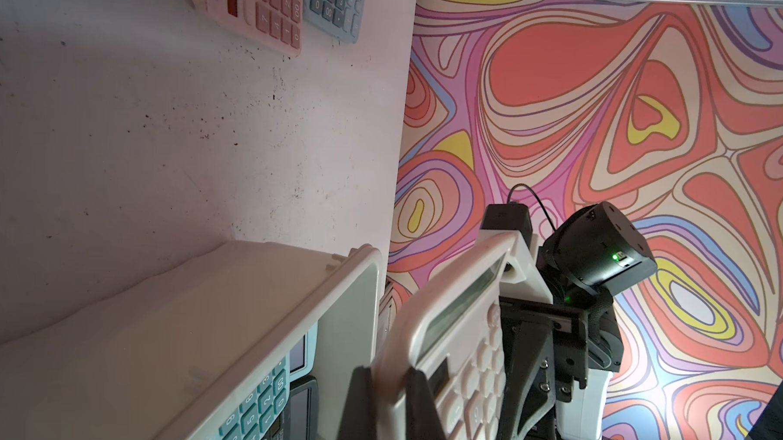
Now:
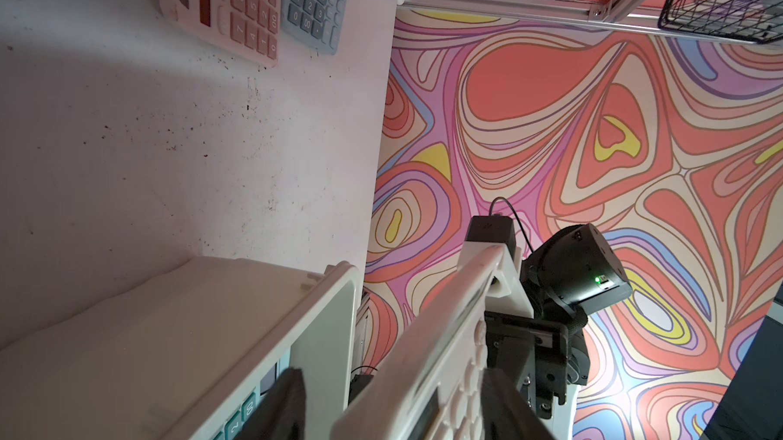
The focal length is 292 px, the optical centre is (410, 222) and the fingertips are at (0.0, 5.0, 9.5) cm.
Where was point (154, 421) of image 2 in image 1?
[194, 381]
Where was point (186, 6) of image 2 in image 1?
out of view
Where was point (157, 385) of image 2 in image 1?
[197, 350]
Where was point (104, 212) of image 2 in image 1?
[146, 196]
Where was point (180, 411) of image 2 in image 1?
[217, 373]
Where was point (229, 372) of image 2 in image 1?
[261, 341]
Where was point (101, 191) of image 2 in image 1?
[143, 177]
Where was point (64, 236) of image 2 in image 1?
[112, 218]
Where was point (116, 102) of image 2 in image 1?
[154, 93]
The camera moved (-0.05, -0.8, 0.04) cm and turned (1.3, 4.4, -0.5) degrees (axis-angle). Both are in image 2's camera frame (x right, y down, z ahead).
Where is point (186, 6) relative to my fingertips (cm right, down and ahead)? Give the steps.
In image 1: out of view, so can't triangulate
Estimated depth ≈ 18.2 cm
Right of the camera ≈ -14.0 cm
Down from the camera ≈ -12.6 cm
Offset = (right, down, depth) - fingertips = (-14.0, -12.6, 18.2) - (0.0, 5.0, 9.5) = (-14.0, -17.6, 8.7) cm
Between the fingers? no
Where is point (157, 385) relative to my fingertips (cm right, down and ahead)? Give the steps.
In image 1: (197, 350)
Lens distortion: small, but non-square pixels can throw off triangulation
Estimated depth ≈ 13.3 cm
Right of the camera ≈ -11.6 cm
Down from the camera ≈ 7.0 cm
Offset = (right, down, depth) - fingertips = (-11.6, 7.0, 13.3) - (0.0, 5.0, 9.5) = (-11.6, 2.0, 3.8) cm
Between the fingers? no
